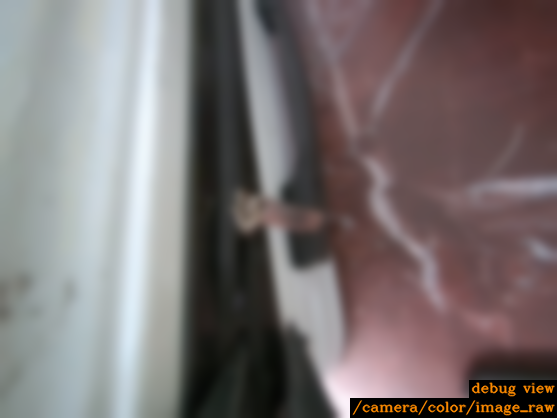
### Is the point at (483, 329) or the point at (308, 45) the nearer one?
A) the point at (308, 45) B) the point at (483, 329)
B

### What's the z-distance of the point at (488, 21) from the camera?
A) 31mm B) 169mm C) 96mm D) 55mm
B

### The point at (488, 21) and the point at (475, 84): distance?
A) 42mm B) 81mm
A

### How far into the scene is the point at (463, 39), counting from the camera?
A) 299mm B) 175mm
B

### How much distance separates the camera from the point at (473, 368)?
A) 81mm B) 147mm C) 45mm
B

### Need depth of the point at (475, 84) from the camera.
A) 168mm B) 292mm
A

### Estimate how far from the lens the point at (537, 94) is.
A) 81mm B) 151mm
B

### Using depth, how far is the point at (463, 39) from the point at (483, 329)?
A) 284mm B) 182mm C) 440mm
B

